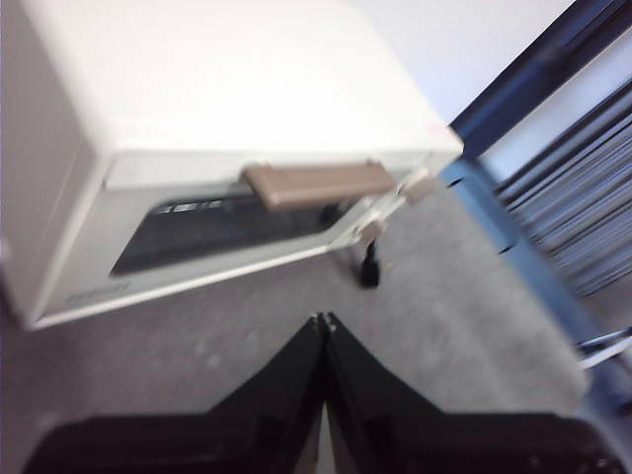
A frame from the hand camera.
Prompt: What's the distance between the spot at pixel (x=184, y=132) and the bronze handle at (x=316, y=185)? Answer in a sentence.
Response: The bronze handle at (x=316, y=185) lies at a distance from the spot at pixel (x=184, y=132) of about 9.4 centimetres.

Prompt: What's the spatial distance between the spot at pixel (x=487, y=22) and the spot at pixel (x=196, y=136)? Answer in a sentence.
Response: The spot at pixel (x=487, y=22) and the spot at pixel (x=196, y=136) are 123.0 centimetres apart.

Prompt: Looking at this photo, what's the depth of the spot at pixel (x=184, y=132)? Answer in a sentence.
Response: In this image, the depth of the spot at pixel (x=184, y=132) is roughly 21.3 centimetres.

Prompt: Say whether the spot at pixel (x=487, y=22) sits closer to the lens than the bronze handle at (x=316, y=185) does. Yes or no?
Response: No.

